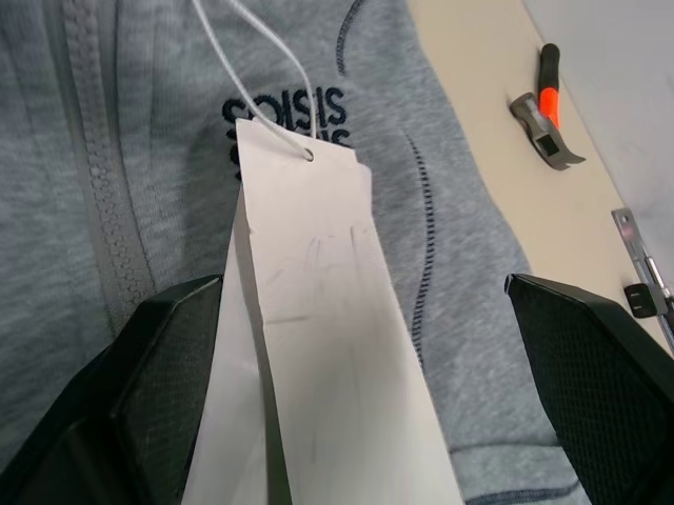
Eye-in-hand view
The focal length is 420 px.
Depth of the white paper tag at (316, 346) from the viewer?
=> 99 mm
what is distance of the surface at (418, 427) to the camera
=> 102 mm
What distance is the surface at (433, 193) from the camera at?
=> 164 mm
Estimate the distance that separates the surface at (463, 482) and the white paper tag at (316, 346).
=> 82 mm
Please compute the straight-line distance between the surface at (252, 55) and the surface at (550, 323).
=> 113 mm
